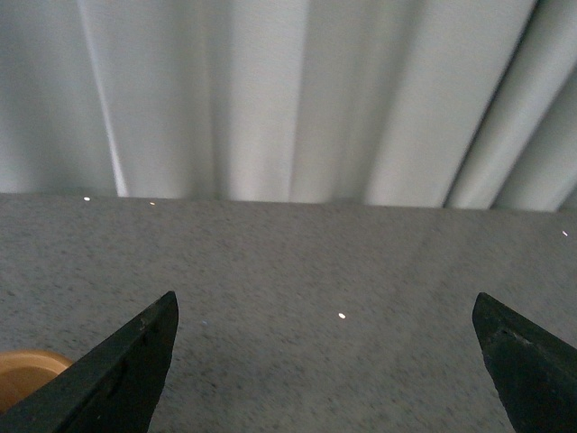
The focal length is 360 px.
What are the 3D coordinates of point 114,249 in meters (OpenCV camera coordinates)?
(-0.198, 0.032, 0.404)

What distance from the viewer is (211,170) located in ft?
1.594

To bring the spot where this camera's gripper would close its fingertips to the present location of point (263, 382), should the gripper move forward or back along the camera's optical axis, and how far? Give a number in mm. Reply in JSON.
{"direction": "forward", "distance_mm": 203}

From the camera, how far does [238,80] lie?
39.5cm

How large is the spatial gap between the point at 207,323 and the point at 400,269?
0.768 feet

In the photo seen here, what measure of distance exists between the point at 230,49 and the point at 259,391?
33.4cm

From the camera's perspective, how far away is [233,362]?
0.314 m

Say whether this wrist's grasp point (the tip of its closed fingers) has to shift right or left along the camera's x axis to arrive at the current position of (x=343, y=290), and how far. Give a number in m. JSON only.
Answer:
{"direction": "right", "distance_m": 0.053}

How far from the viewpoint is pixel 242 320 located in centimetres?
35.0

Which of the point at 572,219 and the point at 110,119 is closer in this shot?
the point at 110,119

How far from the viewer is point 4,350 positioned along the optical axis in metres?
0.299

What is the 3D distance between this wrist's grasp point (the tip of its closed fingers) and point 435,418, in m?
0.267

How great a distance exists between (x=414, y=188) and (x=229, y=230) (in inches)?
10.56

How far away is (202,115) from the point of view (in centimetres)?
43.3

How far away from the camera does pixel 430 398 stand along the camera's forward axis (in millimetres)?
309

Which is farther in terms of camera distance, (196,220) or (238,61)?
(196,220)

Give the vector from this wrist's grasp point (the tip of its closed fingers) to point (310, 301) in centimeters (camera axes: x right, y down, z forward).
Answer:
(1.5, 6.2, 27.7)

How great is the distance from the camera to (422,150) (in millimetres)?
473

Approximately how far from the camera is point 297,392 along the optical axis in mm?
300

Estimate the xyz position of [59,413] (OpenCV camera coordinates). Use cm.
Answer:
(-3.8, 3.2, 5.9)

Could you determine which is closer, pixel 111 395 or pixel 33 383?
pixel 111 395

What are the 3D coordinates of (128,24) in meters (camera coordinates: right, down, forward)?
(-0.152, -0.187, 0.338)

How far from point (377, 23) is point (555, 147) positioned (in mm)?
316

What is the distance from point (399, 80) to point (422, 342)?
0.291 m

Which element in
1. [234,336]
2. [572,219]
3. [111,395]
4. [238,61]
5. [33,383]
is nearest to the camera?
[111,395]

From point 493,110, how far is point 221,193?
1.219 ft

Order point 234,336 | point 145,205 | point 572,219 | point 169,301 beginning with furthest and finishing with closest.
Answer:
point 572,219, point 145,205, point 234,336, point 169,301
